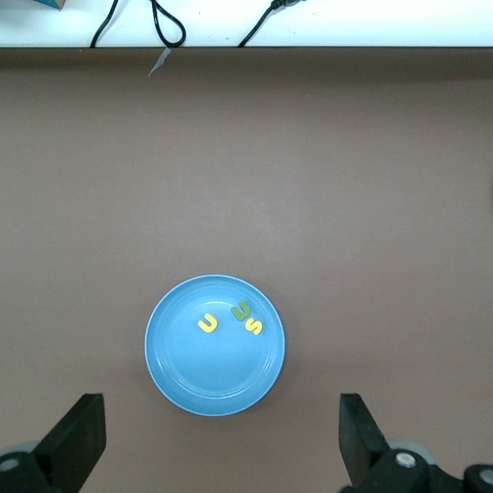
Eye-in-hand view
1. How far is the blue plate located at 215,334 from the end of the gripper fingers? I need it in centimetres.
41.9 cm
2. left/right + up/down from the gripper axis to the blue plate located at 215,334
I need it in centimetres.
left: 3.9 cm, then down: 9.4 cm
